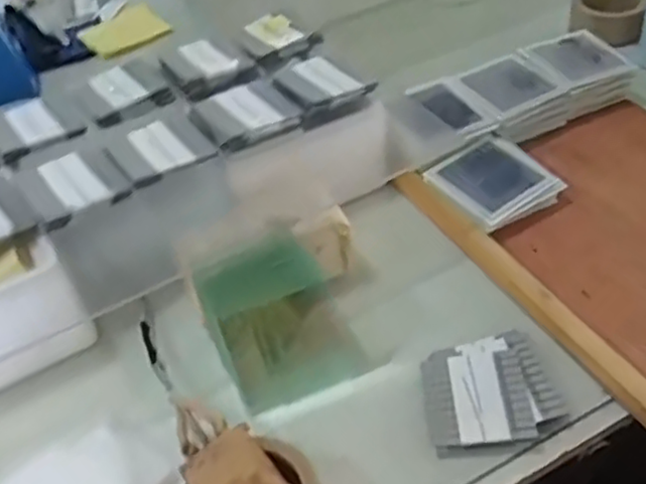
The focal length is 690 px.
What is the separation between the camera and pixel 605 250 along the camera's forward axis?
61.5cm

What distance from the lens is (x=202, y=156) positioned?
62.5cm

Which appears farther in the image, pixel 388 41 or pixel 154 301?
pixel 388 41

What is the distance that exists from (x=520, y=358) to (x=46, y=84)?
80.2cm

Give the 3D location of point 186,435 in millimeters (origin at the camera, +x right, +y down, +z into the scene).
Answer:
(-99, 142, 516)

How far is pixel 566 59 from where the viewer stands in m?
0.78

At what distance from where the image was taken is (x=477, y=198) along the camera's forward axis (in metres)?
0.66

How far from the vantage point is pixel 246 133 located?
627 millimetres

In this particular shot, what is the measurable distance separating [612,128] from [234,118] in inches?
15.88

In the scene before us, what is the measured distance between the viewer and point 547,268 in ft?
2.00

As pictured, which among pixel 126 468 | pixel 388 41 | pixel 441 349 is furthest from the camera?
pixel 388 41

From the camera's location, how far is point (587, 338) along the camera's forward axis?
1.741 feet

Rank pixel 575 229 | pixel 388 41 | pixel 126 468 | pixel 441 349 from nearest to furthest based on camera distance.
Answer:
pixel 126 468 → pixel 441 349 → pixel 575 229 → pixel 388 41

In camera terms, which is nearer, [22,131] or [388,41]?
[22,131]

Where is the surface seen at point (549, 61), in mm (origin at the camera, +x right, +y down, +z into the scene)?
(260, -207, 772)

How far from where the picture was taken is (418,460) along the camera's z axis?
500 millimetres

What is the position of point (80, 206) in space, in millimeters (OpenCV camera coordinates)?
(-202, -30, 585)

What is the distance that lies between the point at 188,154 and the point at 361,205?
0.648 feet

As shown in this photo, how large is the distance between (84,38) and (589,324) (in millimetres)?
891

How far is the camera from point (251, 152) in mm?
651

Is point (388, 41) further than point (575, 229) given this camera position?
Yes

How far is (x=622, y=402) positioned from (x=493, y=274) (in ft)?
0.51

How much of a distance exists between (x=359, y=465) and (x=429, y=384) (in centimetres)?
8.2
